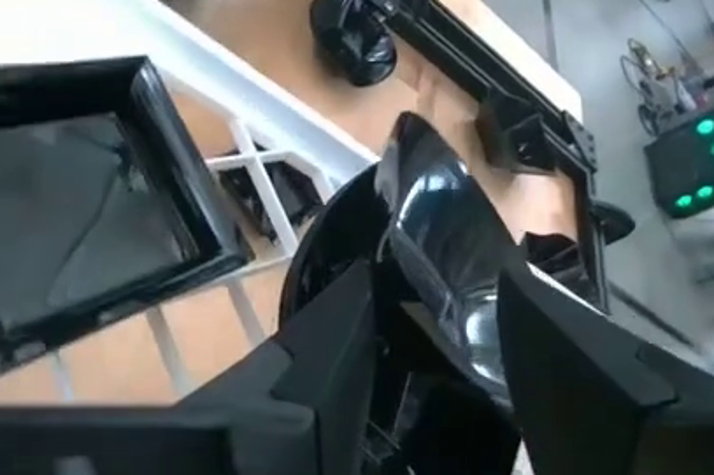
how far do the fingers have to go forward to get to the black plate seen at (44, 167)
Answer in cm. 3.0
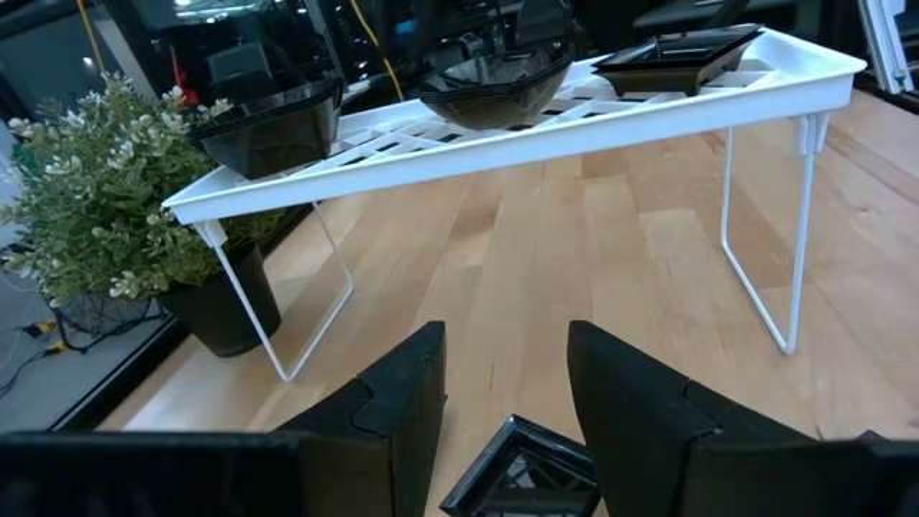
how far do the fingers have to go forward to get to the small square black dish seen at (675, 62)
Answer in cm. 15.7
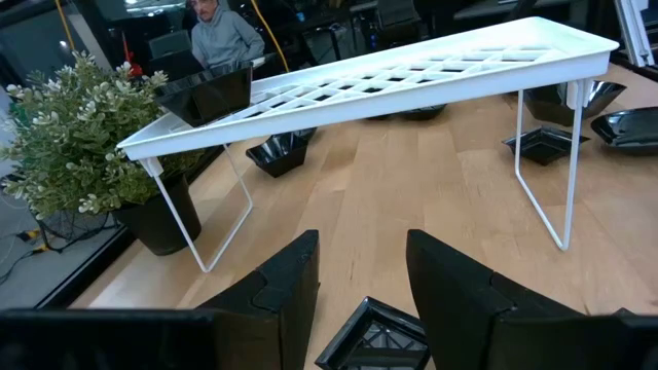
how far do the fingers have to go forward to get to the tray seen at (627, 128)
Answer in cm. 24.1
